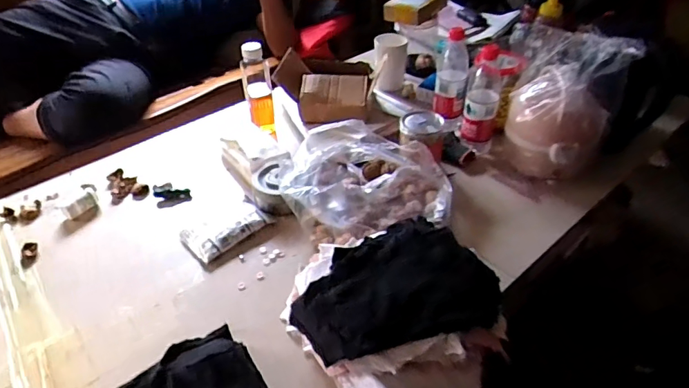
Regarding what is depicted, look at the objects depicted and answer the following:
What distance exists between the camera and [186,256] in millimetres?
791

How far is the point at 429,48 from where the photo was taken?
1185 mm

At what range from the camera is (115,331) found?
69.7cm

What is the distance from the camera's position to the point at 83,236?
0.844 meters

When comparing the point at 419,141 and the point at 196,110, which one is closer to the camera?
the point at 419,141

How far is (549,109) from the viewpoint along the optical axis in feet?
2.679

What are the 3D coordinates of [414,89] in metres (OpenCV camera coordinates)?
(0.165, -0.244, 1.124)

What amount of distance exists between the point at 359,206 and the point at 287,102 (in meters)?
0.401

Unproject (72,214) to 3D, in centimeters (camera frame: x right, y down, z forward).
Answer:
(-48.4, 3.6, 86.0)

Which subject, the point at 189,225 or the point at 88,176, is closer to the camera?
the point at 189,225

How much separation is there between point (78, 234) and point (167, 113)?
0.580 metres

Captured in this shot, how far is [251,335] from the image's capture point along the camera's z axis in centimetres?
68.3

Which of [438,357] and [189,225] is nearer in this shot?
[438,357]

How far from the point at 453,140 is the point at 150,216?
59.0cm

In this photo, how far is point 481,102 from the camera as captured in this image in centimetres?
92.0

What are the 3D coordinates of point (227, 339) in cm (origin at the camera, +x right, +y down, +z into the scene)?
(-16.5, 20.4, 67.6)

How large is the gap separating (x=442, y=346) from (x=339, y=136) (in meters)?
0.499

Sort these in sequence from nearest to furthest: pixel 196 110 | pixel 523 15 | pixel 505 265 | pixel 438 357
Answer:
pixel 438 357 → pixel 505 265 → pixel 523 15 → pixel 196 110

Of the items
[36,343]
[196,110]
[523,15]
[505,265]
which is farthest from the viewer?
[196,110]

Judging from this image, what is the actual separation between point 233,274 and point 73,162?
708mm

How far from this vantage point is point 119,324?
0.706 meters

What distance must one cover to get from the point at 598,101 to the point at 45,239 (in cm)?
96.9

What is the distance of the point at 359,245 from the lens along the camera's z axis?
691mm
